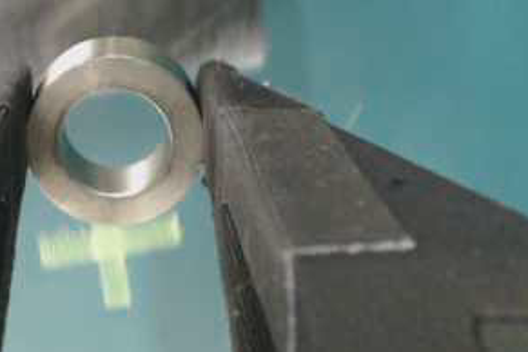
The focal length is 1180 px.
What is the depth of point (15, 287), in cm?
23.1
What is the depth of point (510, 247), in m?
0.090
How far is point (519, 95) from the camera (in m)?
0.223
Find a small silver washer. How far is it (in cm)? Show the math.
Location: (140, 191)
Endpoints: (115, 37), (115, 224)
Size in the image = 224 - 37 = 187 px
Real size ~ 2.7 cm
Distance from the camera = focal length * real size / size in the image = 1180 * 2.7 / 187 = 17.0 cm
